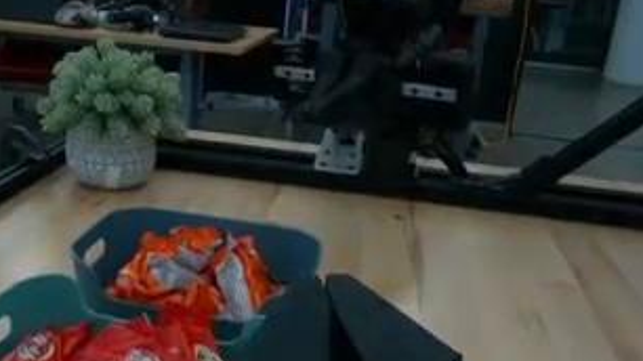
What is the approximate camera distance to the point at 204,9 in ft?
11.469

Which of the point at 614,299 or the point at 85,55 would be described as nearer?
the point at 614,299

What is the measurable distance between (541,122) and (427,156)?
149.12 inches

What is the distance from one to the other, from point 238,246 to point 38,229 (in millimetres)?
234

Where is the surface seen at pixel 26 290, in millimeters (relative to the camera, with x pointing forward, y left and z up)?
(365, 165, -62)

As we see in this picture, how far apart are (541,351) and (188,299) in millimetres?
246

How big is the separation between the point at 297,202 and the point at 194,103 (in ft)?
7.221

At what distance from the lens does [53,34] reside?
232.5cm

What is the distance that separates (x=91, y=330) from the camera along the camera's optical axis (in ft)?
1.163

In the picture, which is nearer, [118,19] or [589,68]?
[118,19]

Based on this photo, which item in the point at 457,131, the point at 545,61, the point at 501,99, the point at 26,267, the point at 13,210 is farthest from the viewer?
the point at 545,61

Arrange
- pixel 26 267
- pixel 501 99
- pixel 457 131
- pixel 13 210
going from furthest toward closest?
pixel 501 99 > pixel 13 210 > pixel 457 131 > pixel 26 267

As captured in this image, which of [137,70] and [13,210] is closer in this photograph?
[13,210]

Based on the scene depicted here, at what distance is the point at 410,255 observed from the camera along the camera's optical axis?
61.3 cm

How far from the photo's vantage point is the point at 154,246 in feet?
1.452

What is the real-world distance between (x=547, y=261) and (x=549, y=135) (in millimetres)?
3887

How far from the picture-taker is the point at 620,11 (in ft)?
14.856

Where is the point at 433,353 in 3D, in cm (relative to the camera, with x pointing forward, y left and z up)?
(7.9, -1.3, -2.0)

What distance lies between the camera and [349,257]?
593 millimetres

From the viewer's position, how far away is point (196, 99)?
2809 millimetres

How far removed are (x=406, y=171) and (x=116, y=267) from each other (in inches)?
15.33

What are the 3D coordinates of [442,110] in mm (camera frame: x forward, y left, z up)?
(557, -94, 56)

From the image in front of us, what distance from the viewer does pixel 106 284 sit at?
444 mm
